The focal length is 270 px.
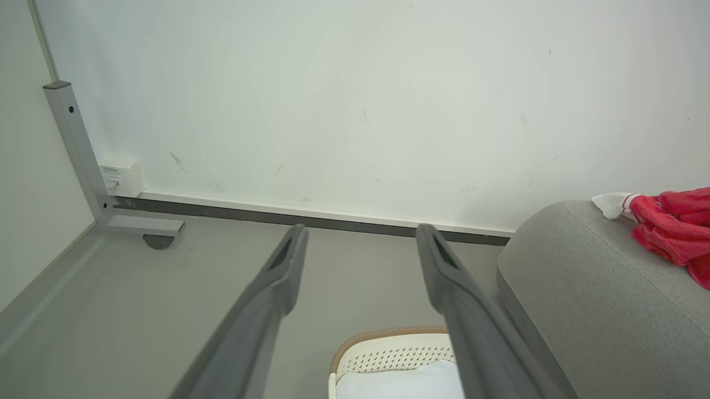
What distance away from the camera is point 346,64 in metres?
0.61

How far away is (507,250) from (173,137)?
90.8cm

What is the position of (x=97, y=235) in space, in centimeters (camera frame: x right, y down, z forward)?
(-64.9, 6.1, 65.3)

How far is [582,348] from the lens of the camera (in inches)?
18.50

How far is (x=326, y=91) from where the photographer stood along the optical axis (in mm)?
645

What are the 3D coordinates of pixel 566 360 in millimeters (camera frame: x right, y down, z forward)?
(405, 286, 498)

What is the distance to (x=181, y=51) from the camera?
0.57m

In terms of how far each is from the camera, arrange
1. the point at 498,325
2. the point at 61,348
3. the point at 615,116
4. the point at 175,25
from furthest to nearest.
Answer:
the point at 615,116
the point at 175,25
the point at 61,348
the point at 498,325

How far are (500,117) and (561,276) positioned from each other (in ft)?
1.40

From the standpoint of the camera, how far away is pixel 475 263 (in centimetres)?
88.2

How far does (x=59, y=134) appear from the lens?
0.49 metres

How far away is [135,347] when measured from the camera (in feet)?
1.61

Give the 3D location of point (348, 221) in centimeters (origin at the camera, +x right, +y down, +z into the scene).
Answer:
(-2.2, 3.3, 86.9)

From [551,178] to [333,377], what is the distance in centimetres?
87.0

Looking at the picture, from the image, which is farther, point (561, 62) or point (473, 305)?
point (561, 62)

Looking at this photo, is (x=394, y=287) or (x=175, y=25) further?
(x=394, y=287)

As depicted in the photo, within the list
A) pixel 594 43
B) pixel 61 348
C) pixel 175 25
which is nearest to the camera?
pixel 61 348

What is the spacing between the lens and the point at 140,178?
0.72 meters

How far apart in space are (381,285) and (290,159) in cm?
42.4

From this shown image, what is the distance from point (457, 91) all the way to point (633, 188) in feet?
2.44

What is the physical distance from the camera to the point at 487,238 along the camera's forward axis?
965 mm

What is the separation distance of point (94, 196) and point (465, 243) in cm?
106.6

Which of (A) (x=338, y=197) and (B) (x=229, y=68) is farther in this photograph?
(A) (x=338, y=197)
